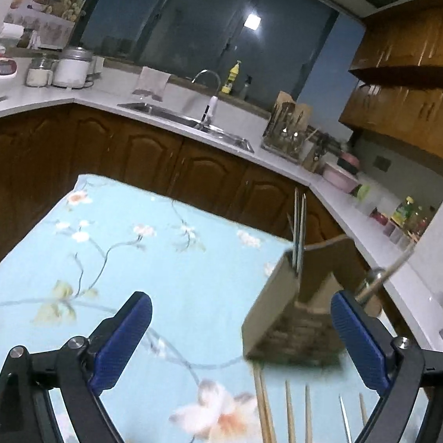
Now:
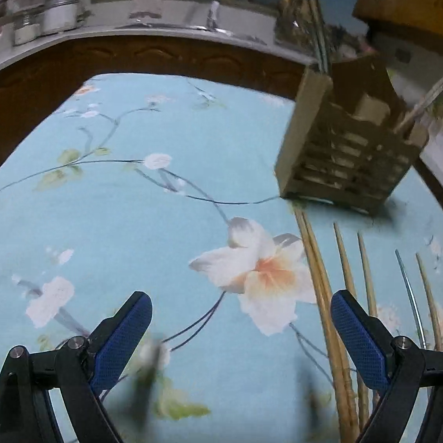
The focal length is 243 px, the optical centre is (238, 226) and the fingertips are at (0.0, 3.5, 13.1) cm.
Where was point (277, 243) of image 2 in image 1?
[237, 401]
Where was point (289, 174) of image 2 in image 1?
[253, 344]
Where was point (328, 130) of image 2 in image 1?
[289, 322]
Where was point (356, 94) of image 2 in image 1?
[323, 273]
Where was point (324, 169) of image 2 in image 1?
[283, 342]
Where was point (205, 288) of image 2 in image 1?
[179, 435]
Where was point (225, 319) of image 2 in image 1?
out of view
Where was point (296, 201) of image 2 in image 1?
[256, 362]
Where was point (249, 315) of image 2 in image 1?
out of view
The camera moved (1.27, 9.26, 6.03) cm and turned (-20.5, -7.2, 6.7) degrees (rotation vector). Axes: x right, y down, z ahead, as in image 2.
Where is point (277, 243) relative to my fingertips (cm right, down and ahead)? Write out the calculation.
Same point in image 1: (237, 401)
Lens distortion: too large to triangulate
Estimated depth ≈ 21.8 cm
Right of the camera = (x − centre x) × depth ÷ focal length = (277 − 238) × 21.8 ÷ 243 = 3.5 cm
Down from the camera = (y − centre y) × depth ÷ focal length = (243 − 226) × 21.8 ÷ 243 = 1.5 cm
From the fingertips = (right, down, depth) − fingertips = (3.5, 1.5, 21.8) − (0.0, 3.5, 13.1) = (3.5, -2.0, 8.7) cm
Between the fingers? no
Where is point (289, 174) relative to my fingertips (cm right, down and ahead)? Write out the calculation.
Same point in image 1: (253, 344)
Lens distortion: too large to triangulate
Estimated depth ≈ 24.5 cm
Right of the camera ≈ 5.3 cm
Down from the camera ≈ -5.4 cm
From the fingertips = (right, down, depth) − fingertips = (5.3, -5.4, 24.5) − (0.0, 3.5, 13.1) = (5.3, -8.9, 11.4) cm
Between the fingers? no
